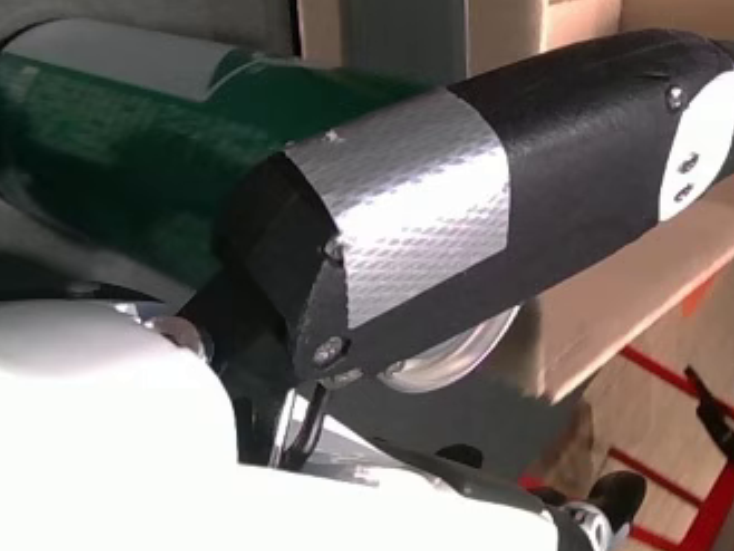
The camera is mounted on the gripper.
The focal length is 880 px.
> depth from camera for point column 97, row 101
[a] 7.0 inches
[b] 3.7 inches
a
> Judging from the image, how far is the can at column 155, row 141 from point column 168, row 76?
0.6 inches
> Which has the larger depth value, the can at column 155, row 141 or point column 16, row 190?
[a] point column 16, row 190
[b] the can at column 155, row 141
a
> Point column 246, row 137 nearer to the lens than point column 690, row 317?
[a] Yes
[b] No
a
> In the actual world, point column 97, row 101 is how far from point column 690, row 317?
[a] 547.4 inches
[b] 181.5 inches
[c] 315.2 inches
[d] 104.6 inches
d
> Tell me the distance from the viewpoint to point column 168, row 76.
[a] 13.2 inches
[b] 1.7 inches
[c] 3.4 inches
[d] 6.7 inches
d
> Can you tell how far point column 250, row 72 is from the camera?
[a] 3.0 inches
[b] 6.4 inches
b
